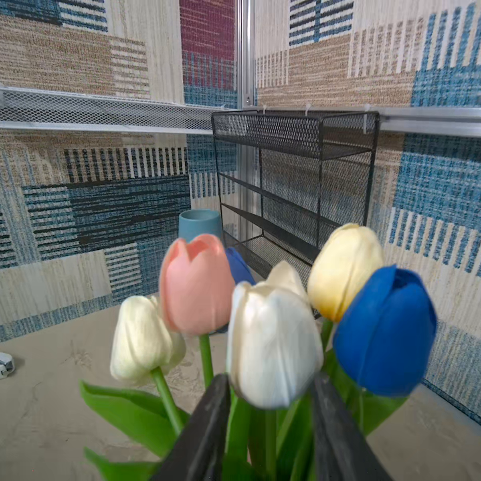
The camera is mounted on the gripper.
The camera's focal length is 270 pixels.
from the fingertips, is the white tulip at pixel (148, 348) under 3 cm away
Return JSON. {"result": false}
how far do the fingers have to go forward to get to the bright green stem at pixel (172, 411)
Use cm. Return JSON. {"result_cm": 1.6}
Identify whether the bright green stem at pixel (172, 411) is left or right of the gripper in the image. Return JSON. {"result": "left"}
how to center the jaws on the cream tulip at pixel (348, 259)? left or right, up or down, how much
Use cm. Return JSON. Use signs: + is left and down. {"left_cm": -3.4, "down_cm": -2.8}
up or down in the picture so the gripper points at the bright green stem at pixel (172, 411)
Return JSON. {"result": "down"}
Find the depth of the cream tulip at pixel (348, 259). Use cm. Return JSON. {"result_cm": 11.5}
